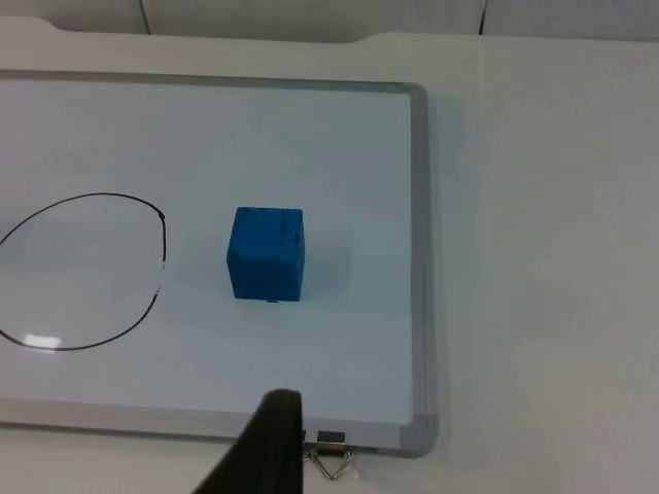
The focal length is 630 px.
<question>is the camera less than 80 centimeters away from the point at <134, 290>
(yes/no)</question>
<answer>Yes</answer>
<question>The point at <389, 160>: less than 70 centimeters from camera? (yes/no)</question>
<answer>Yes</answer>
<question>Find the real distance, not the image one, between the point at <389, 160> and the point at <212, 302>.</question>
<answer>22 centimeters</answer>
<question>What is the depth separation between the point at <89, 460> and the point at <212, 302>, the farther of the two?</question>
<answer>7 centimeters</answer>
<question>What distance separates the point at <89, 460> from the point at <278, 152>?</question>
<answer>31 centimeters</answer>
<question>Tell me how far into the scene the point at <278, 152> sits, measured from the camera.</question>
<answer>59 centimeters</answer>
<question>So how far away from us is the point at <428, 18> in this picture?</question>
<answer>72 centimeters</answer>
